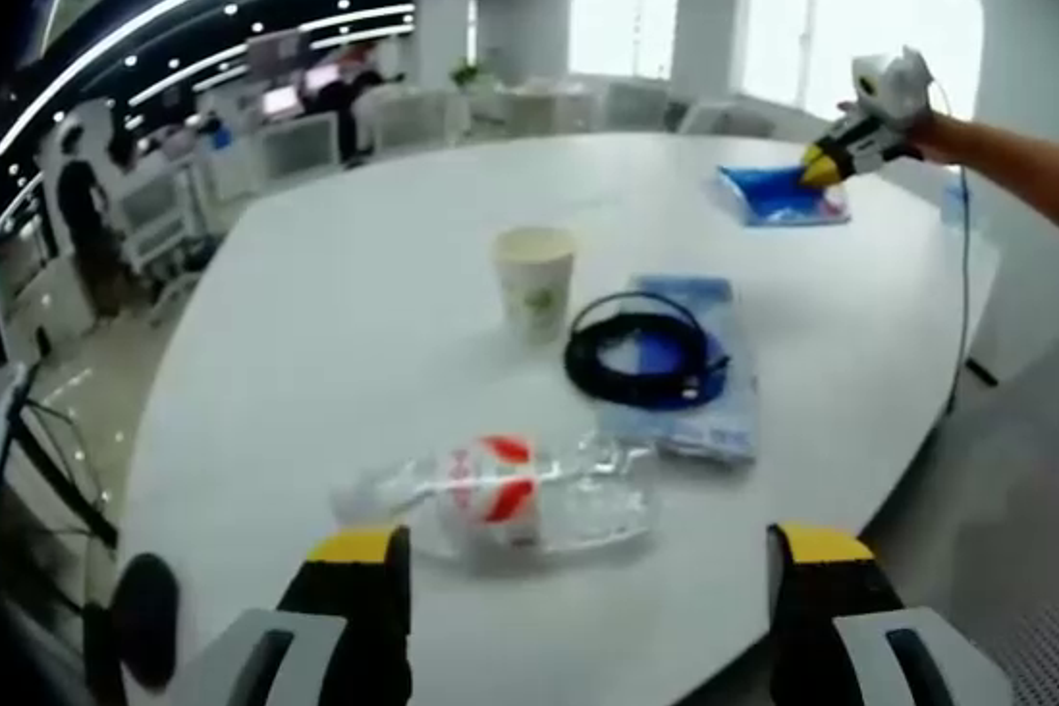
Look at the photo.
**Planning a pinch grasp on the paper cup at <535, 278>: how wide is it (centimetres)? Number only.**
5.8

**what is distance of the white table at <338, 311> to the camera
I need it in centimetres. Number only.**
37.2

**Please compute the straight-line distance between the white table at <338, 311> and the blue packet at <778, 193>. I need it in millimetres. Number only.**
457

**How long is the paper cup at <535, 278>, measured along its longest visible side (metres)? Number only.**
0.095

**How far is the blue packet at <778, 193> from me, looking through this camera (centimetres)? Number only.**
34.0

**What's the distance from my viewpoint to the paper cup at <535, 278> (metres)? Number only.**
0.304

